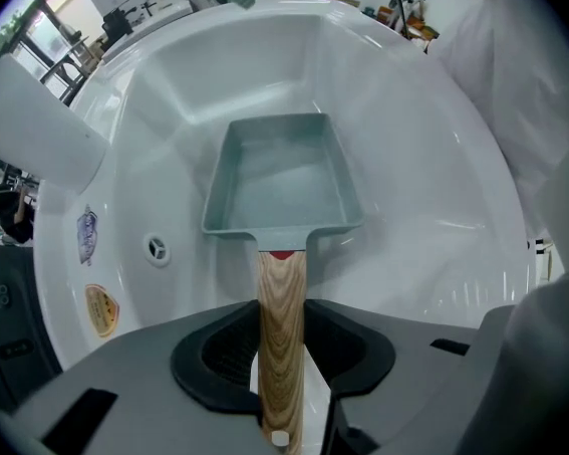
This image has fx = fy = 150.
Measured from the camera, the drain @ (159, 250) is 98 mm away.
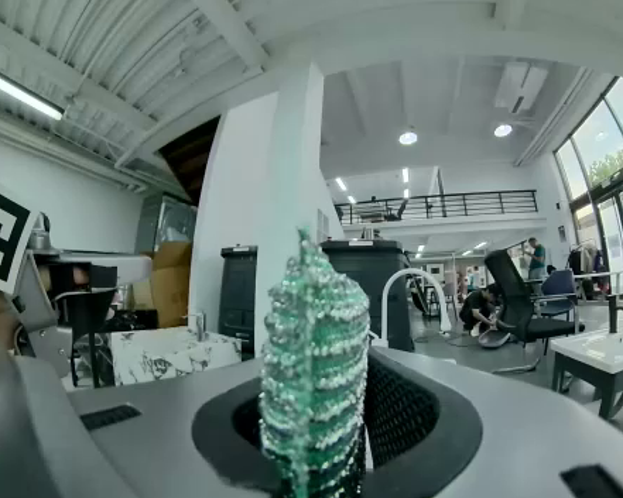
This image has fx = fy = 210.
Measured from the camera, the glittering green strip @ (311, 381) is 57 mm away.
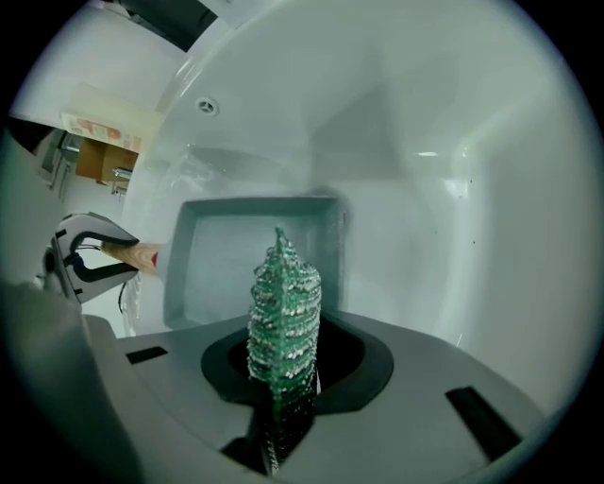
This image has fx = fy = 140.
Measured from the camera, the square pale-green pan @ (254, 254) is 163 mm away.
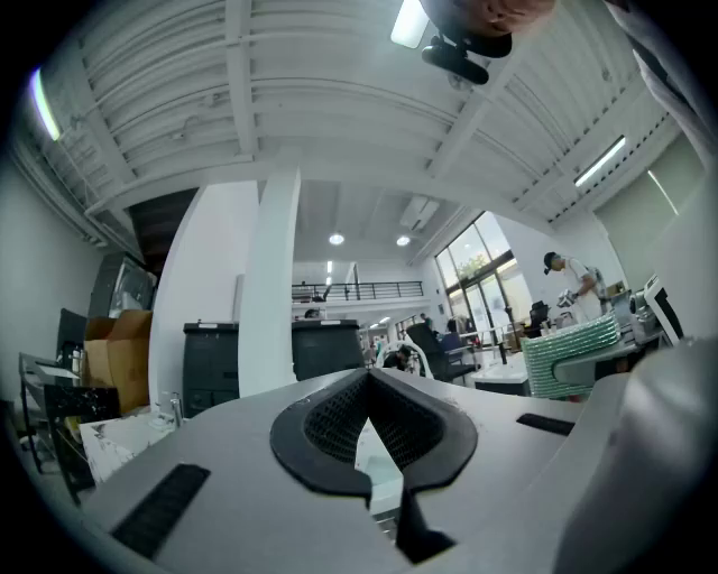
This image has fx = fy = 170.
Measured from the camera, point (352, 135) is 1290 mm away.
